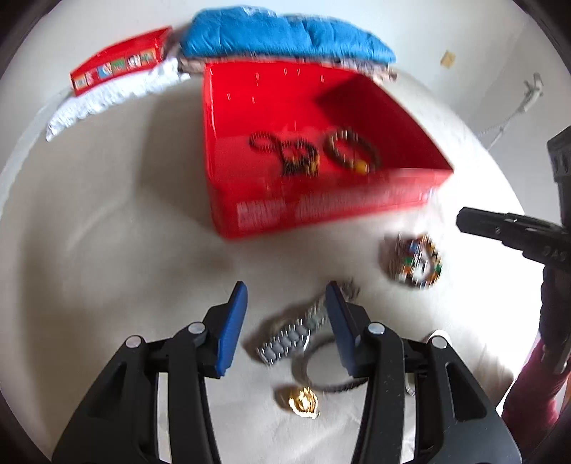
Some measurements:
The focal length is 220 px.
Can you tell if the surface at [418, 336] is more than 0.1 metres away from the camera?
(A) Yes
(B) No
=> A
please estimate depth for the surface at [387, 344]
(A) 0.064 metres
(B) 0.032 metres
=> A
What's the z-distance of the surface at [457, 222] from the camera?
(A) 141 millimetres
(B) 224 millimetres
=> A
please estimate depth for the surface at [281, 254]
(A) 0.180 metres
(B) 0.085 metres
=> A
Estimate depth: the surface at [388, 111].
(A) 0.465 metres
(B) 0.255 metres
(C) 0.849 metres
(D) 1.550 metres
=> B
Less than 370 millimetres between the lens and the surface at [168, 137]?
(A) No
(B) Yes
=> B
